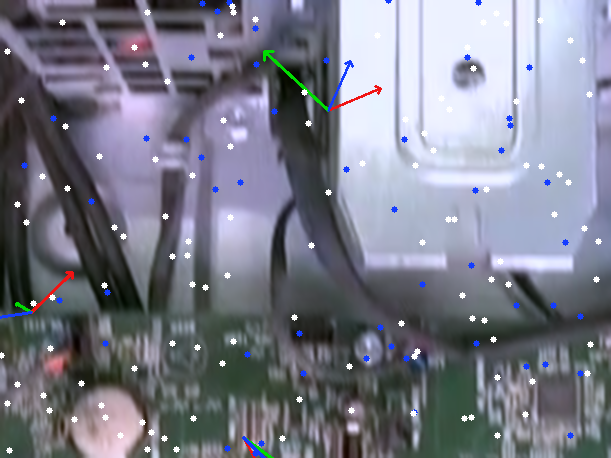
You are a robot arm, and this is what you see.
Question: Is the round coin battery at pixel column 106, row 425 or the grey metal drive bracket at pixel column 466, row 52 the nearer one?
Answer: grey metal drive bracket

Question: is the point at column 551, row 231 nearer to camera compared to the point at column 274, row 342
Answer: Yes

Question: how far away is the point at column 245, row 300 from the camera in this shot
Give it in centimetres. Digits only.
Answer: 25.8

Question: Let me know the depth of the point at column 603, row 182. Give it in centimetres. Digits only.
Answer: 26.8

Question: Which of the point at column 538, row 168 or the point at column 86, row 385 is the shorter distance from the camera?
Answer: point at column 538, row 168

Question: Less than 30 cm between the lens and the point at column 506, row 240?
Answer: Yes

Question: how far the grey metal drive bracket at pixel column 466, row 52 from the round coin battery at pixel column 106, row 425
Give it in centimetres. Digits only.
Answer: 13.6

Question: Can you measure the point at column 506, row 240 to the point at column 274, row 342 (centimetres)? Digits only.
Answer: 9.4

